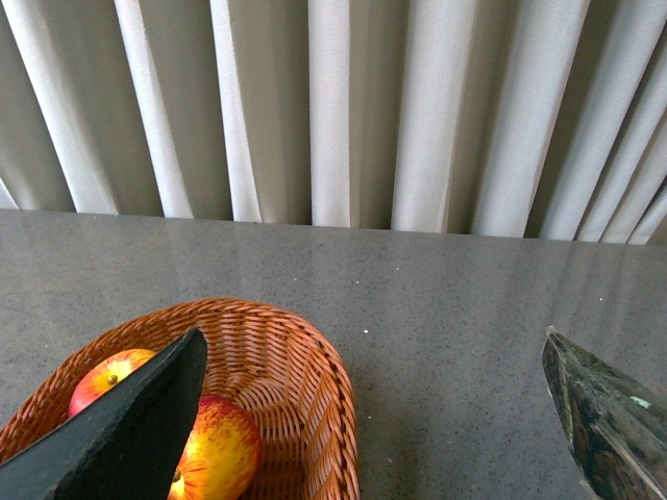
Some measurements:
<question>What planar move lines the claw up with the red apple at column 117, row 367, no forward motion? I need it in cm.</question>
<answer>left by 17.5, then down by 16.4</answer>
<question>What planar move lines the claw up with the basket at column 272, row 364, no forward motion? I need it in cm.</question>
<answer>left by 6.5, then down by 21.3</answer>
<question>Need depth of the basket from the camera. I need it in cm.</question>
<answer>38.9</answer>
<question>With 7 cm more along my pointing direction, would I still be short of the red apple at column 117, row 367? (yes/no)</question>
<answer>Yes.</answer>
